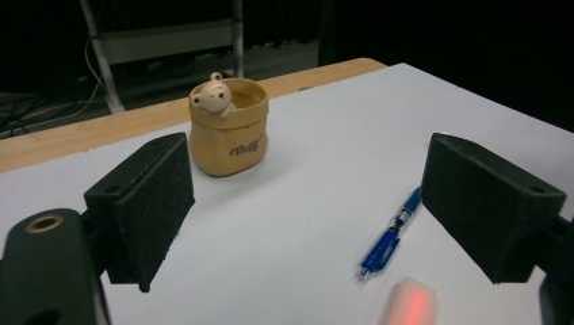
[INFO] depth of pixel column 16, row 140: 13.9 in
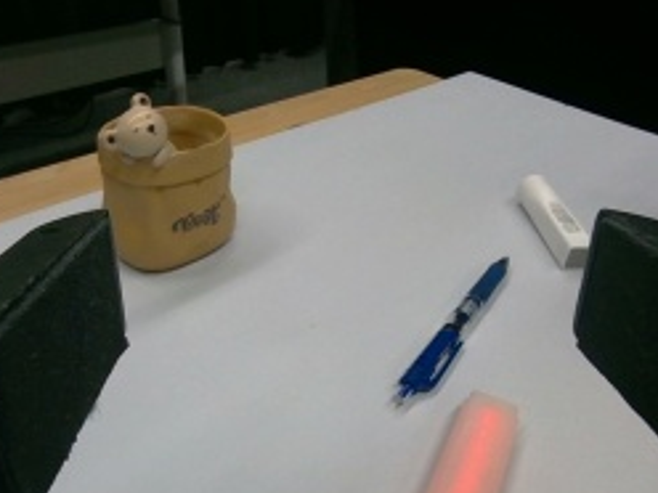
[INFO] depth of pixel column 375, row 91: 27.3 in
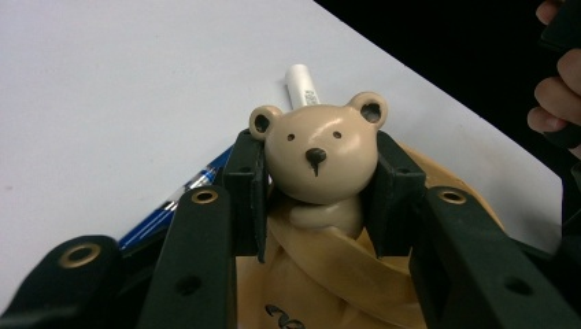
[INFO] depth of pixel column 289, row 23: 15.4 in
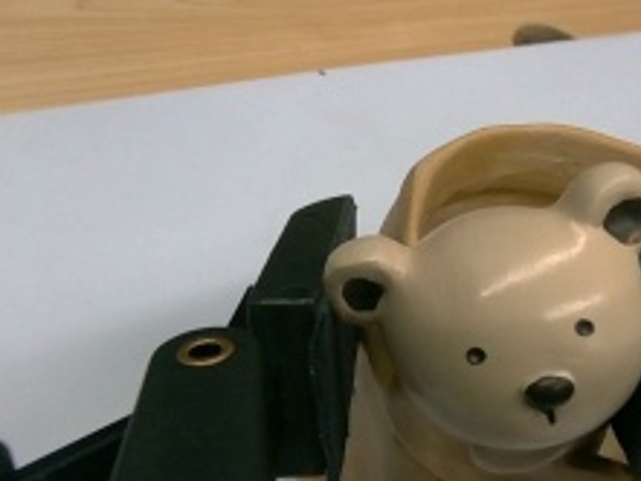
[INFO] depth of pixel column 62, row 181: 8.7 in
